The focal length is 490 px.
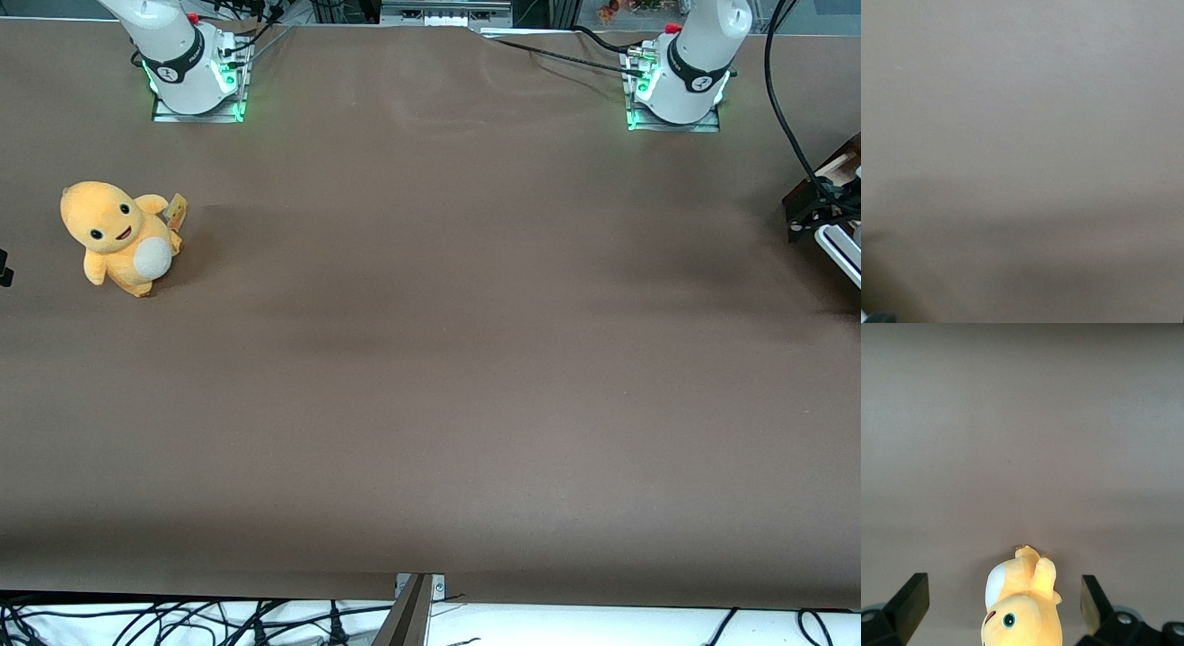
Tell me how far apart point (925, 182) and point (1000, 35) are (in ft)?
0.60

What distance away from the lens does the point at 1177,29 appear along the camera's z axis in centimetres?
49.4

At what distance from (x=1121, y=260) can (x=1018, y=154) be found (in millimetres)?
168

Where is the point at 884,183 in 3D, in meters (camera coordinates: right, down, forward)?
(-0.155, 0.024, 0.568)

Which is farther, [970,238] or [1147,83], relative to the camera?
[970,238]

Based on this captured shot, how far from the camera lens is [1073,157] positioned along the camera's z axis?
0.53 meters

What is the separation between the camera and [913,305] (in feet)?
1.94

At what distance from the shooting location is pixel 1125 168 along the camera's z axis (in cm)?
52.7

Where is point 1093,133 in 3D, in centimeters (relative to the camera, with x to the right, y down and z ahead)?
(7.8, -3.1, 52.5)

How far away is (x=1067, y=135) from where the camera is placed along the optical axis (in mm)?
529

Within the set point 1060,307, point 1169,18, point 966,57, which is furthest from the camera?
point 1060,307

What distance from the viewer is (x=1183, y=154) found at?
51.5 cm

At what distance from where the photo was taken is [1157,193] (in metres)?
0.53

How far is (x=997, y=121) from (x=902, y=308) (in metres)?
0.25

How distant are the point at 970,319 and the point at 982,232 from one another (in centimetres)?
10.9

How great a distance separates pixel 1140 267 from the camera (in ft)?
1.78

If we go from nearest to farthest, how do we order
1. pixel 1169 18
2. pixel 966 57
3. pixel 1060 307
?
1. pixel 1169 18
2. pixel 966 57
3. pixel 1060 307

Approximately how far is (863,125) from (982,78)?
146 mm

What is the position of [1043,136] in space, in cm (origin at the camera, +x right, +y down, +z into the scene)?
(2.4, -2.7, 53.3)

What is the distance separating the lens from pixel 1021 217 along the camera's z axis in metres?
0.55

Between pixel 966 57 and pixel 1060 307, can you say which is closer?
pixel 966 57

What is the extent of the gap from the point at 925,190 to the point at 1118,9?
292 mm
